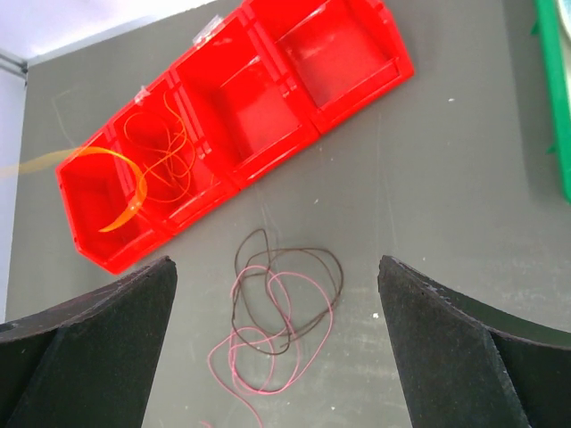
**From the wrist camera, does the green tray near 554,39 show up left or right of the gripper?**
Going by the photo, right.

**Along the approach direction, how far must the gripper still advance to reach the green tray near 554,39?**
Still 24.2 cm.

